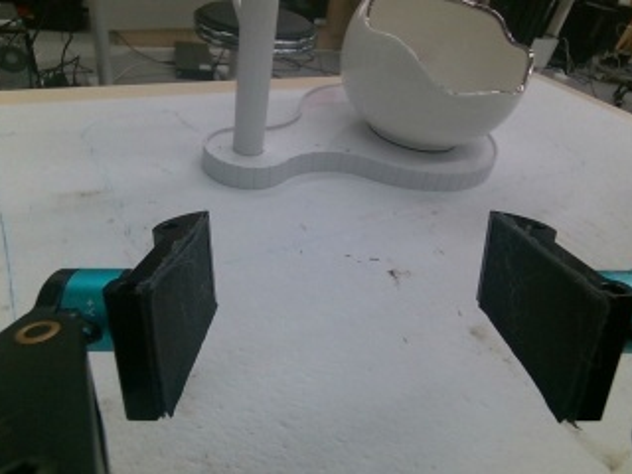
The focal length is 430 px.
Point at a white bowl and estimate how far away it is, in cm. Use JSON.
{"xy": [451, 105], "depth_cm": 27.4}
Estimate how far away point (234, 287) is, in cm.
20.5
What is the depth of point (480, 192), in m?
0.32
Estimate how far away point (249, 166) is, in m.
0.27
